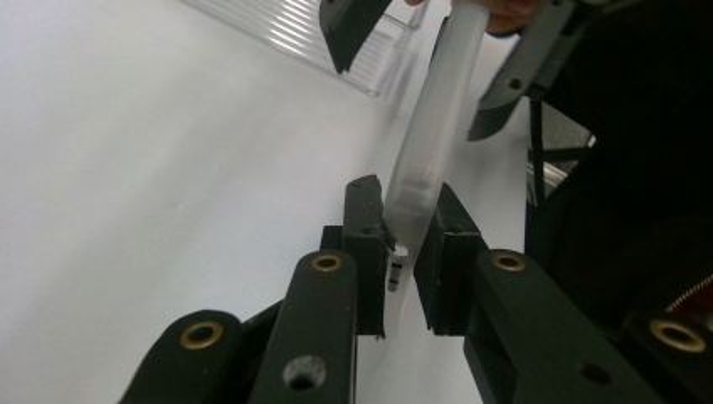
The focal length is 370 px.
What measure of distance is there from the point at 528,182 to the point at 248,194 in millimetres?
263

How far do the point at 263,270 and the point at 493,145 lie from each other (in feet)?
0.812

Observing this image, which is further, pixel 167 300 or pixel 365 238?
pixel 167 300

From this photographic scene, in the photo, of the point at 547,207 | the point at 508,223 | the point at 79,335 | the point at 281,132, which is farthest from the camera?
the point at 547,207

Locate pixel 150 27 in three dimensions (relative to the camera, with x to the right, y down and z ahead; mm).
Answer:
(-158, -134, 278)

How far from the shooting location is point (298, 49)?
31.9 cm

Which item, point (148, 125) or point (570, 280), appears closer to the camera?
point (148, 125)

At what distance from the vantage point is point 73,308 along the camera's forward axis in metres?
0.179

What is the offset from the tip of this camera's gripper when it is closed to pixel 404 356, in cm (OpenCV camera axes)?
(2.0, 9.3, 11.3)

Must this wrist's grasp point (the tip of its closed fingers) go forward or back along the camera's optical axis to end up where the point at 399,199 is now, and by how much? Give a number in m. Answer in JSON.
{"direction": "back", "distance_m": 0.023}

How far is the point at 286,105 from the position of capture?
28.7cm

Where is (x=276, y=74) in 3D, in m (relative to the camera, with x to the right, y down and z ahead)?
(-0.066, -0.104, 0.298)

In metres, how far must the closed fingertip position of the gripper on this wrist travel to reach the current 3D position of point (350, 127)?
0.198

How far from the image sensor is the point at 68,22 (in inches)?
10.07

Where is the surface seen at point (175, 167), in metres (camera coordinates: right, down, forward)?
(-0.116, -0.022, 0.232)

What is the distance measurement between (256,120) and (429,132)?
207 millimetres

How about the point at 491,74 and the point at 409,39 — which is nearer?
the point at 409,39

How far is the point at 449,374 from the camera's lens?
0.752ft

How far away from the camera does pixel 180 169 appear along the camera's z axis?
23.3cm

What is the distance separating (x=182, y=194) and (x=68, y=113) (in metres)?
0.088

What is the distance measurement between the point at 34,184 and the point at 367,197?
0.208 meters

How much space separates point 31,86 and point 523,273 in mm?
294

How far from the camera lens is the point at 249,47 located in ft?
0.992

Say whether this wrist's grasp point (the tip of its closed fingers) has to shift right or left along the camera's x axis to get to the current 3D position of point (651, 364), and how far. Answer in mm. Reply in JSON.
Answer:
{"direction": "right", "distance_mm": 35}

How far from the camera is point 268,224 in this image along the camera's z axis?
0.235m

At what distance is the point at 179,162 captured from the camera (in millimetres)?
235

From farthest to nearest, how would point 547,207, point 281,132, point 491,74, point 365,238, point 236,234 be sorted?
point 491,74 > point 547,207 > point 281,132 > point 236,234 > point 365,238
